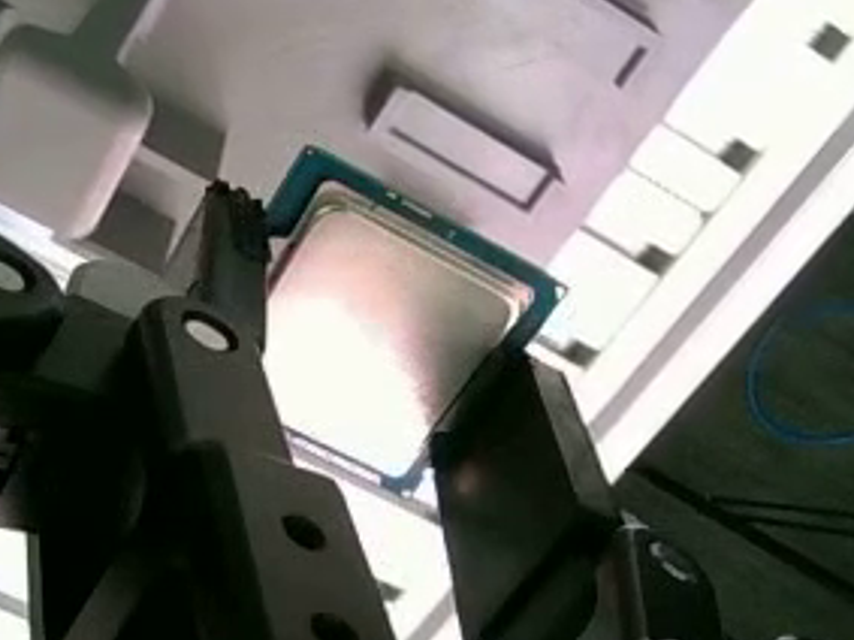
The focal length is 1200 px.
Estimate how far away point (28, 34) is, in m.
0.21
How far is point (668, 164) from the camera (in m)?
0.36
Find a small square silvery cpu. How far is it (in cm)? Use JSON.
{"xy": [390, 306], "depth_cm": 14.8}
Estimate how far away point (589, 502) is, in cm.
13.0
